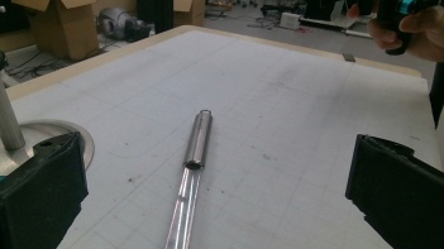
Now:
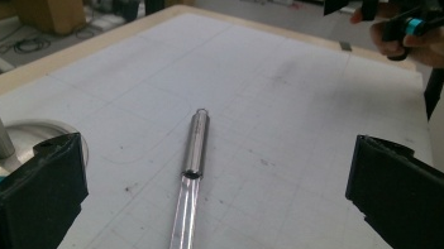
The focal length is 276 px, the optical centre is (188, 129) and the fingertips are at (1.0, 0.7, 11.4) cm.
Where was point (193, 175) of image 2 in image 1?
[195, 165]
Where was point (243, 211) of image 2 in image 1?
[244, 200]
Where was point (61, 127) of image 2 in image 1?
[69, 125]
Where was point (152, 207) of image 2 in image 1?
[154, 196]
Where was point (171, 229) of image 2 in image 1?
[171, 215]
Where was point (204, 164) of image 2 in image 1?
[206, 158]
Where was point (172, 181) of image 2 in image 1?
[175, 173]
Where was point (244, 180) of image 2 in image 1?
[246, 172]
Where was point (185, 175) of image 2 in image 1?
[187, 166]
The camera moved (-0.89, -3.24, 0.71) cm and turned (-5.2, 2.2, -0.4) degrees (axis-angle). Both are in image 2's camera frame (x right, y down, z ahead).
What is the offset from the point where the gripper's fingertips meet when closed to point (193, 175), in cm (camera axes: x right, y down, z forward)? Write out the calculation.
Same point in image 1: (195, 165)
Lens distortion: small
Without the rotation = (195, 165) rotated by (5.2, -2.2, 0.4) degrees = (184, 140)
Disparity in y = 140 − 175 = -35 px
Pixels from centre = 140 − 129 = 11 px
Depth = (focal length × move down − pixels from centre × move ahead) ÷ disparity = (276 × (-3.24) − 11 × 0.71) ÷ (-35) = (-894.24 − 7.81) ÷ (-35) = -902.05 ÷ (-35) = 25.8 cm
Right of the camera = (x − centre x) × depth ÷ focal length = (193 − 188) × 25.8 ÷ 276 = 0.5 cm
Down from the camera = (y − centre y) × depth ÷ focal length = (175 − 129) × 25.8 ÷ 276 = 4.3 cm
Offset = (right, down, depth) − fingertips = (0.5, 4.3, 25.8) − (1.0, 0.7, 11.4) = (-0.5, 3.6, 14.4) cm
Between the fingers? no
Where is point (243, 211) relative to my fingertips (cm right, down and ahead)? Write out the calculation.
Same point in image 1: (244, 200)
Lens distortion: small
Without the rotation = (244, 200) rotated by (5.2, -2.2, 0.4) degrees = (232, 174)
Disparity in y = 174 − 211 = -37 px
Pixels from centre = 174 − 129 = 45 px
Depth = (focal length × move down − pixels from centre × move ahead) ÷ disparity = (276 × (-3.24) − 45 × 0.71) ÷ (-37) = (-894.24 − 31.95) ÷ (-37) = -926.19 ÷ (-37) = 25.0 cm
Right of the camera = (x − centre x) × depth ÷ focal length = (243 − 188) × 25.0 ÷ 276 = 5.0 cm
Down from the camera = (y − centre y) × depth ÷ focal length = (211 − 129) × 25.0 ÷ 276 = 7.4 cm
Offset = (right, down, depth) − fingertips = (5.0, 7.4, 25.0) − (1.0, 0.7, 11.4) = (4.0, 6.7, 13.6) cm
Between the fingers? no
